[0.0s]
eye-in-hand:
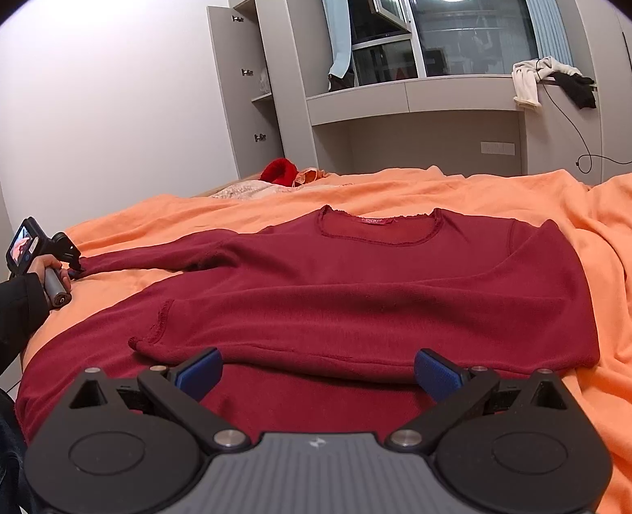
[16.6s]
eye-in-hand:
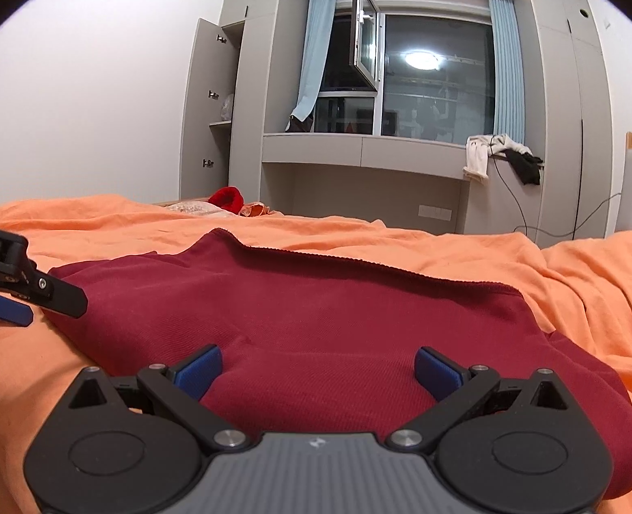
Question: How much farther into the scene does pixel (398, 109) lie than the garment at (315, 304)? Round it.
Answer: 213 centimeters

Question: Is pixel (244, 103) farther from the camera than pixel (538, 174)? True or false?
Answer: true

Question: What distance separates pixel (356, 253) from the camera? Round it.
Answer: 46 centimeters

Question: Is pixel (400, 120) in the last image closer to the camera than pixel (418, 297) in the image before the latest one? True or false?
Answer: false

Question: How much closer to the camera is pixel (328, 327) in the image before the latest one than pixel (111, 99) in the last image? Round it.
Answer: 113 centimeters

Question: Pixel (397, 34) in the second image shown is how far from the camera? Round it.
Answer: 217 centimeters

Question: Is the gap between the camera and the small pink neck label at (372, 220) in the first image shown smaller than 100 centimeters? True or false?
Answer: true

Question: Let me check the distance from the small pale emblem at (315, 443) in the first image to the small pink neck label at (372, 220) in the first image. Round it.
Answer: 38 centimeters

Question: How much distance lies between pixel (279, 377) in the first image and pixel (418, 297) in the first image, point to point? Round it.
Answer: 11 centimeters

